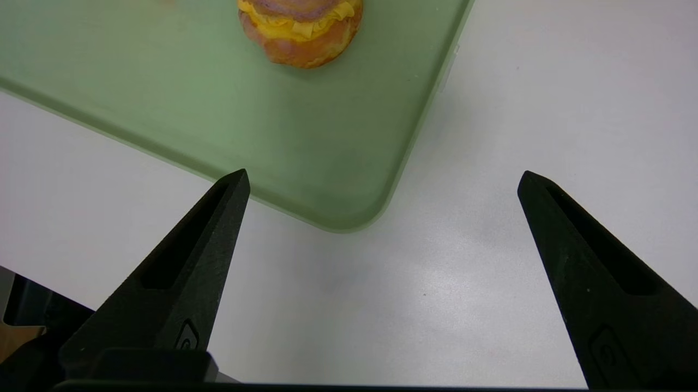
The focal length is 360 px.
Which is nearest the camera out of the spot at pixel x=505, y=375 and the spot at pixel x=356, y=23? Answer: the spot at pixel x=356, y=23
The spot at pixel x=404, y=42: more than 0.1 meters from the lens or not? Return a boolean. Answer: true
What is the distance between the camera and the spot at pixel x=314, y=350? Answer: around 0.259 meters
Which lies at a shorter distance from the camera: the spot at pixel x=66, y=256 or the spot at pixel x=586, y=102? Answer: the spot at pixel x=586, y=102
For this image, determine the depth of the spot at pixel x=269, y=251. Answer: around 0.255 meters
